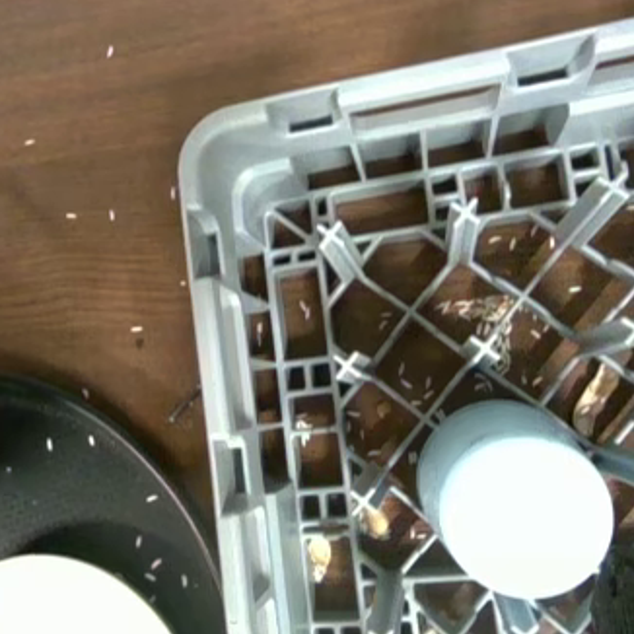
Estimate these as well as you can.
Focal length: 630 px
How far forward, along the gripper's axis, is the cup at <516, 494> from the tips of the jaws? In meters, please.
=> about 0.103 m
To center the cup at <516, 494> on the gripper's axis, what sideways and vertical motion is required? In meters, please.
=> right by 0.080 m, down by 0.064 m
